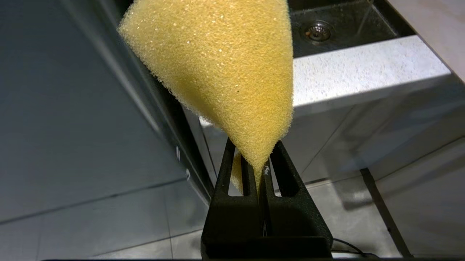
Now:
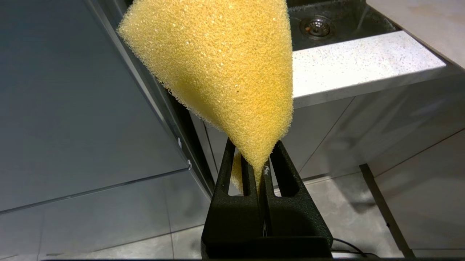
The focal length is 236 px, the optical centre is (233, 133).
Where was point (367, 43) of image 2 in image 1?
[368, 50]
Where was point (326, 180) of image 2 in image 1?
[327, 184]
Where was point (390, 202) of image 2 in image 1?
[390, 204]
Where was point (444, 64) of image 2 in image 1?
[447, 72]
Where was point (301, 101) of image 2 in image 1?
[302, 109]
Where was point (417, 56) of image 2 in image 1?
[418, 64]
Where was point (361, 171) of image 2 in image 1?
[362, 175]
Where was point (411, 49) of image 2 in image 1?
[412, 56]
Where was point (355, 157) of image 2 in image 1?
[355, 161]
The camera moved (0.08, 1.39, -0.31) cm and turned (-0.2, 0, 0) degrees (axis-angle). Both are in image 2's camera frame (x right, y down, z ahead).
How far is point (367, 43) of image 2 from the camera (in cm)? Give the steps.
In image 1: (368, 50)
Lens distortion: small
Without the rotation = (368, 50) rotated by (0.2, 0, 0) degrees = (368, 49)
Parallax in y = 49 - 43 = 6 px, too small to triangulate
Depth ≈ 44.4 cm
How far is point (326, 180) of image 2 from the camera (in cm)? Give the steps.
In image 1: (327, 184)
Lens distortion: small
Without the rotation = (327, 184) rotated by (0.2, 0, 0) degrees = (327, 183)
Parallax in y = 183 - 180 = 3 px, too small to triangulate
Depth ≈ 117.0 cm
